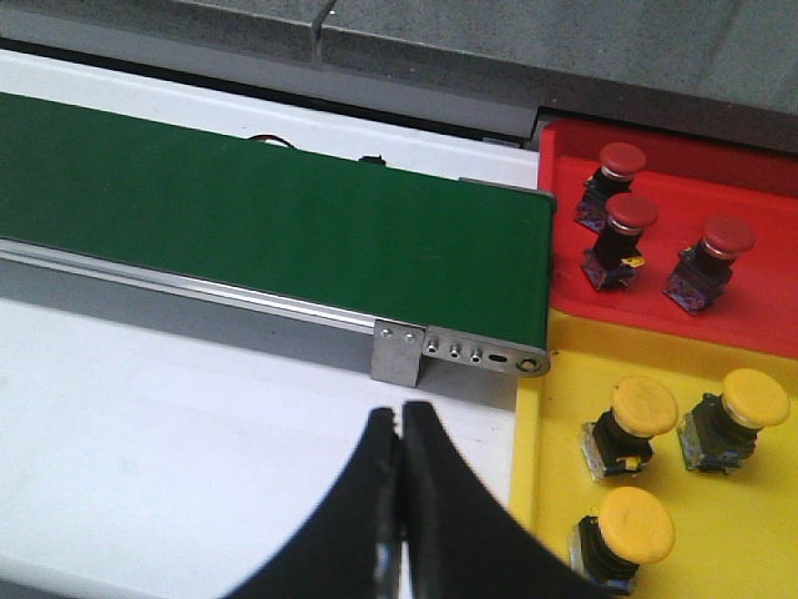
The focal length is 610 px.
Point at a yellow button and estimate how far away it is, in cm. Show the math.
Position in the image: (636, 524)
Endpoints: (624, 558), (650, 493)
Size in the image = sqrt((650 - 624)^2 + (558 - 493)^2) = 70 px
Actual size: about 3.6 cm
Depth = focal length * actual size / size in the image = 610 * 3.6 / 70 = 31.4 cm
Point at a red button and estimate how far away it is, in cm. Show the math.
Position in the image: (625, 159)
Endpoints: (603, 148), (642, 168)
Size in the image = sqrt((642 - 603)^2 + (168 - 148)^2) = 44 px
Actual size: about 3.5 cm
Depth = focal length * actual size / size in the image = 610 * 3.5 / 44 = 48.5 cm
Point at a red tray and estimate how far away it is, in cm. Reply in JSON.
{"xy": [696, 180], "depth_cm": 61.4}
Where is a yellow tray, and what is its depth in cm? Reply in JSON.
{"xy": [736, 549], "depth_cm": 38.0}
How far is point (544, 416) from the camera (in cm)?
43.1
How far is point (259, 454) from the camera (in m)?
0.401
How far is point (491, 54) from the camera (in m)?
0.569
